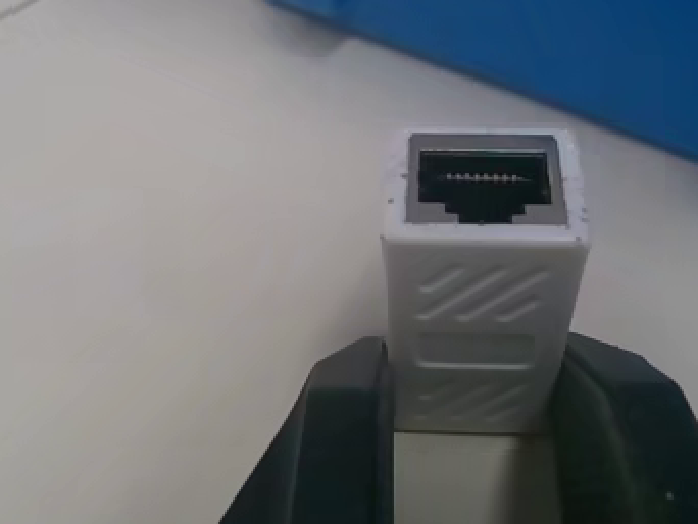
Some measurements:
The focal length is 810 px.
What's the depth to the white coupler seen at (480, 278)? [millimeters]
Roughly 81 mm
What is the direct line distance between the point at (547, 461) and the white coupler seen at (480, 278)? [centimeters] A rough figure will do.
Roughly 3 cm
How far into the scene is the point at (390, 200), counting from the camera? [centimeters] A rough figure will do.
Roughly 8 cm
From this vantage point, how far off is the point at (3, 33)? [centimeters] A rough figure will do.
Roughly 18 cm
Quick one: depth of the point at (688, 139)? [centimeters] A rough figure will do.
Roughly 13 cm
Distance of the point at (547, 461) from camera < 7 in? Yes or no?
Yes
